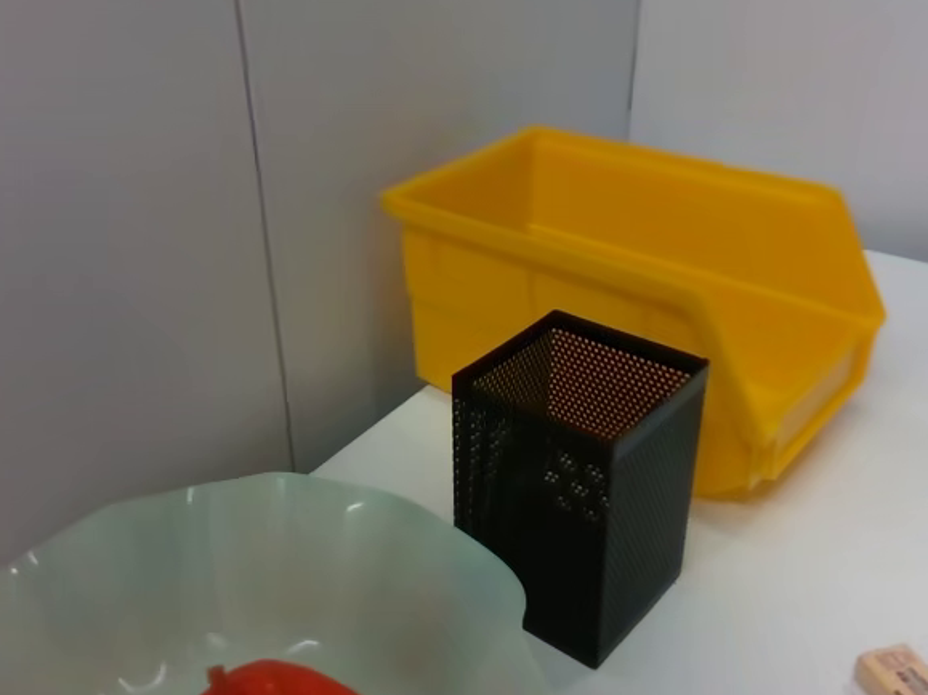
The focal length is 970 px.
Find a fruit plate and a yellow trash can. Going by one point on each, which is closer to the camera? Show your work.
Fruit plate: pixel (92, 638), depth ≈ 37.1 cm
Yellow trash can: pixel (733, 266), depth ≈ 52.8 cm
Compare the depths: 37.1 < 52.8
Closer to the camera: fruit plate
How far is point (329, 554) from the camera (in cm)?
39.5
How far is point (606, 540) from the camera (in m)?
0.35
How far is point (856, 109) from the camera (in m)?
0.69
